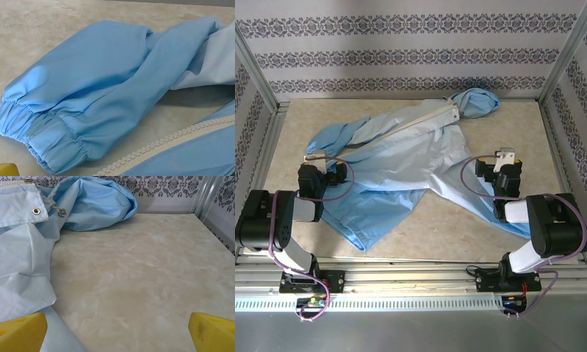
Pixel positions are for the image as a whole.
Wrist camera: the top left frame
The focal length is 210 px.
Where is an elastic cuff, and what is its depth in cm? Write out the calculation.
Location: (41, 138)
Edges: (28, 150), (55, 115)
Size in pixels = √((55 - 28)² + (150 - 115)²) = 44 px
Actual size ≈ 3.4 cm
Depth = focal length × actual size / size in pixels = 210 × 3.4 / 44 = 16.2 cm
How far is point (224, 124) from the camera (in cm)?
14.5
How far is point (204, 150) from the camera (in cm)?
12.8
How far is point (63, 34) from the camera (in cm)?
31.3
